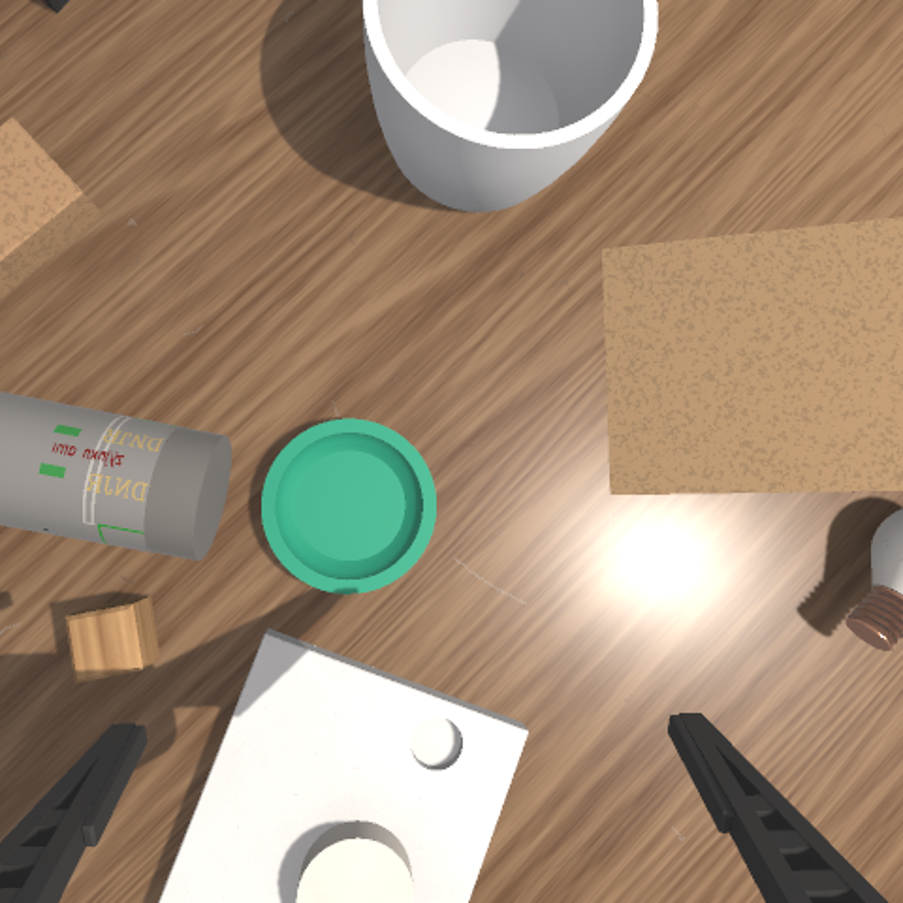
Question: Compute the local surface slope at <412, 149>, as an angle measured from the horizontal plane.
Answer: About 84 degrees

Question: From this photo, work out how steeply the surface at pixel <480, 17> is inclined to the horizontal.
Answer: About 77 degrees

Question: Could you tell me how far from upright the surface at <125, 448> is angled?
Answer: About 60 degrees

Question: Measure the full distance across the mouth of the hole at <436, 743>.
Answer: About 1.8 cm

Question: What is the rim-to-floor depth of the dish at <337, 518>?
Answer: About 0.7 cm

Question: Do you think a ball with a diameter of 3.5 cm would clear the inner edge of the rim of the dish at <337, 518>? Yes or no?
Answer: Yes

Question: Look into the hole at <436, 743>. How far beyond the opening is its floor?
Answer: About 0.5 cm

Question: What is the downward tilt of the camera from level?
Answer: About 81 degrees

